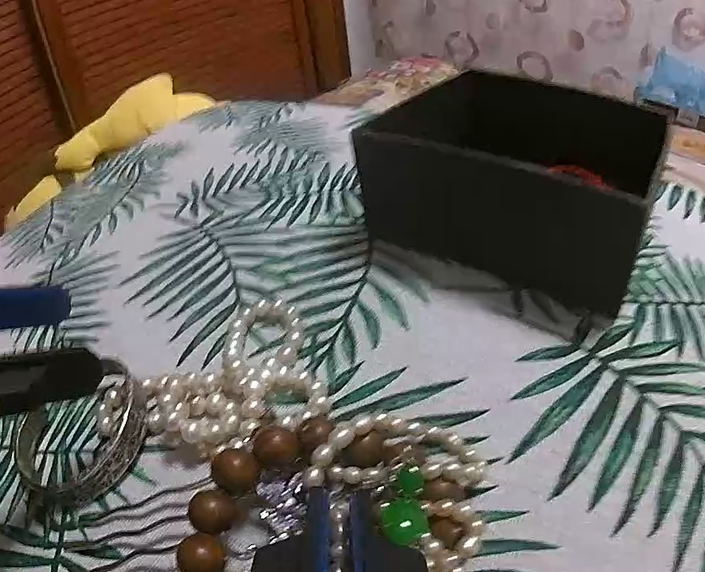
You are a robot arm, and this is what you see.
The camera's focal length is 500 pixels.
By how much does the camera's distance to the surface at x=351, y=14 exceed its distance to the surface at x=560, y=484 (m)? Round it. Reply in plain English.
Something like 2.07 meters.

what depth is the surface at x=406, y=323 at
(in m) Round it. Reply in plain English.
I'd estimate 0.20 meters.

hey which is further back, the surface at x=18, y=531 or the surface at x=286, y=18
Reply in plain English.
The surface at x=286, y=18 sits farther back.

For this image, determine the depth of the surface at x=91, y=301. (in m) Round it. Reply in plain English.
Approximately 0.24 meters.

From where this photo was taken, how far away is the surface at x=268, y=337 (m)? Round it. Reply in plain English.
Roughly 0.20 meters.

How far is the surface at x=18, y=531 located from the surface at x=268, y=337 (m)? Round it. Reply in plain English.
Close to 0.13 meters.

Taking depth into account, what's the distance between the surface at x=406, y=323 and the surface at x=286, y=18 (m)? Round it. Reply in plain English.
Straight line: 1.29 meters.

